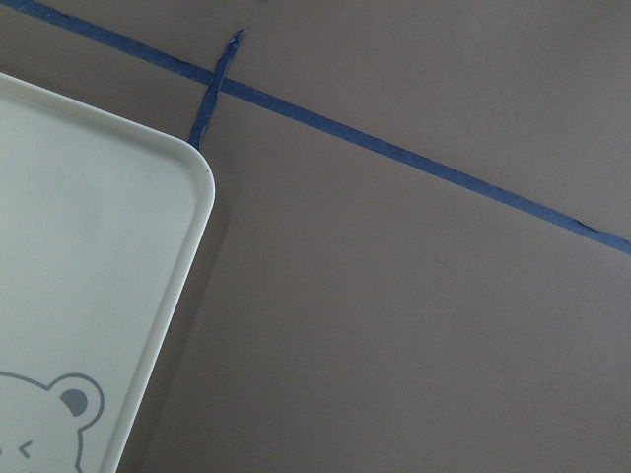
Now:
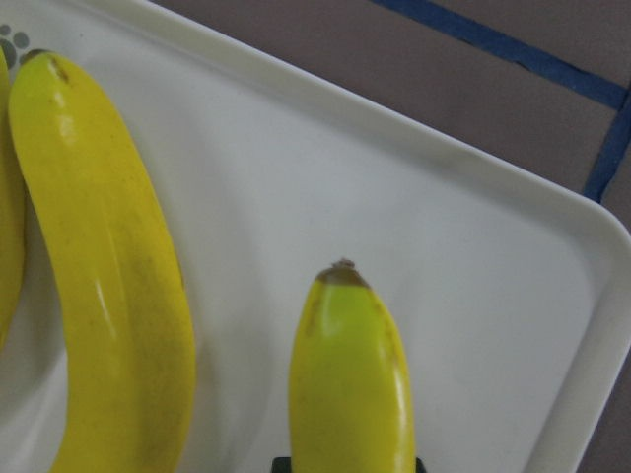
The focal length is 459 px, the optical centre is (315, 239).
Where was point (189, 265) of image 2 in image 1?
out of view
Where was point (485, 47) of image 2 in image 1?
[121, 48]
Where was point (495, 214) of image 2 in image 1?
[131, 151]
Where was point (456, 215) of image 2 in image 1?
[107, 153]
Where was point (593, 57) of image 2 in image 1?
[190, 53]
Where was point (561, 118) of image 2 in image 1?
[173, 91]
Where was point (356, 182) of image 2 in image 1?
[38, 137]
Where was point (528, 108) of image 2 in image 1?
[152, 86]
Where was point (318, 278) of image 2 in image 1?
out of view
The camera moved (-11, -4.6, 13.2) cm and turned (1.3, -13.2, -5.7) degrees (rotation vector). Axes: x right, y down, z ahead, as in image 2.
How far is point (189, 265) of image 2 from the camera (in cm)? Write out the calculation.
Same point in image 1: out of view, so can't triangulate
Depth: about 18.0 cm
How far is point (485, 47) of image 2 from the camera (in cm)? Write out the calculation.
Same point in image 1: (121, 48)
Lens distortion: small
Corrected for the turn = (121, 48) rotated by (-1.3, 13.2, 5.7) degrees = (255, 59)
Parallax in x = 255 - 485 = -230 px
Pixels from centre = 255 - 315 = -60 px
Depth = (focal length * move right - pixels from centre * move ahead) / parallax = (459 * (-11) - (-60) * 13.2) / (-230) = (-5049 - (-792)) / (-230) = -4257 / (-230) = 18.5 cm
